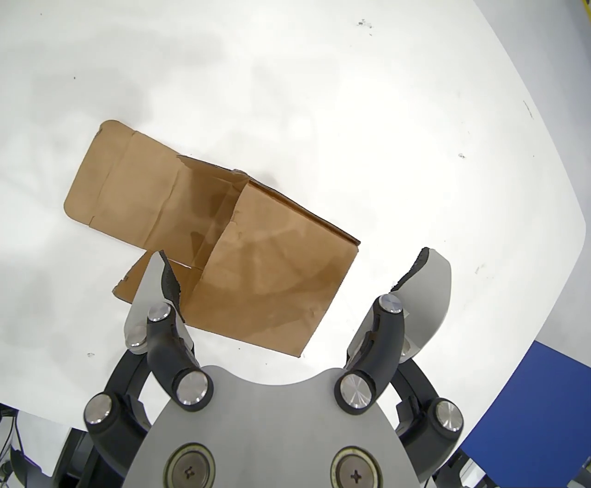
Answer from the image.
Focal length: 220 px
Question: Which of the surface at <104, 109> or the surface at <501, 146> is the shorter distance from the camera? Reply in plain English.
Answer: The surface at <104, 109>, I think.

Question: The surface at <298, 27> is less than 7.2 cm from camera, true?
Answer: no

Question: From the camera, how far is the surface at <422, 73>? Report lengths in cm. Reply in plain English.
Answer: The surface at <422, 73> sits about 21.1 cm away.

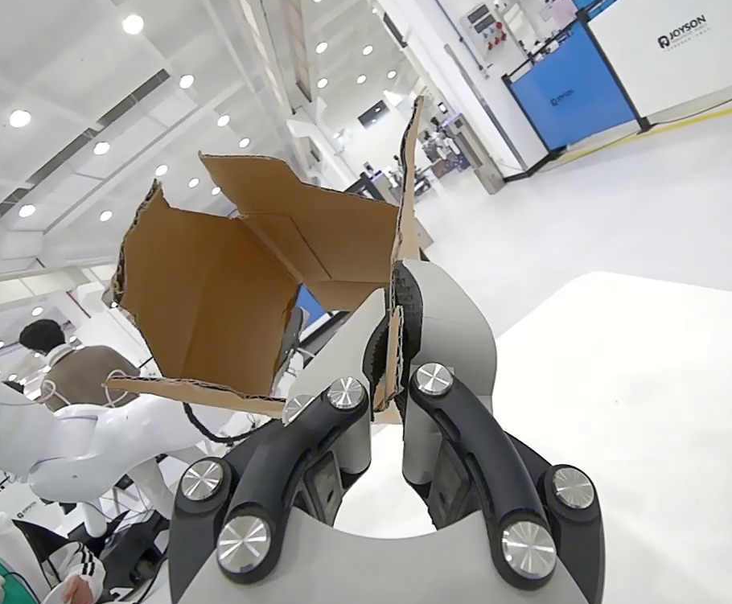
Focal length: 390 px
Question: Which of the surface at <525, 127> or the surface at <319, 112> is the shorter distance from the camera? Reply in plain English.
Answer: The surface at <525, 127>, I think.

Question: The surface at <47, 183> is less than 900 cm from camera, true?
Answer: yes

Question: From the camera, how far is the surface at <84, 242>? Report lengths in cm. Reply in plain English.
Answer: The surface at <84, 242> sits about 551.6 cm away.

